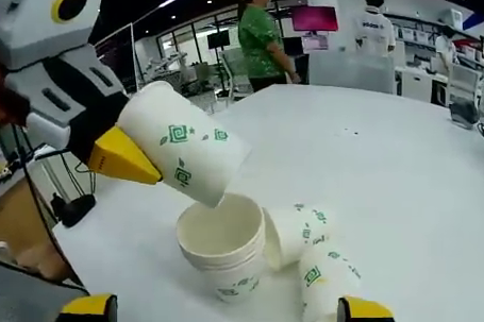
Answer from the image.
Operator: If the paper cup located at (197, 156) and the monitor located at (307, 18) swapped places, would the paper cup look bigger to the camera afterward? Return JSON.
Robot: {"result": "no"}
Operator: To stretch a string straight from the camera to one object, which needs the longer string, the monitor or the paper cup? Return JSON.
Robot: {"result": "the monitor"}
Operator: Suppose the paper cup gets towed away from the monitor. Which side of the paper cup is at the back, left or right? Return JSON.
Robot: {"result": "right"}
Operator: Which of the paper cup or the monitor sits with a smaller gap to the image's lower border? Return JSON.
Robot: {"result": "the paper cup"}
Operator: Rejecting the object shown lower in the frame, which of the monitor or the paper cup would be chosen? Return JSON.
Robot: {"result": "the monitor"}
Operator: Along the camera's left-right direction, which way would the monitor have to move to get farther from the paper cup: left or right? Return JSON.
Robot: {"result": "right"}
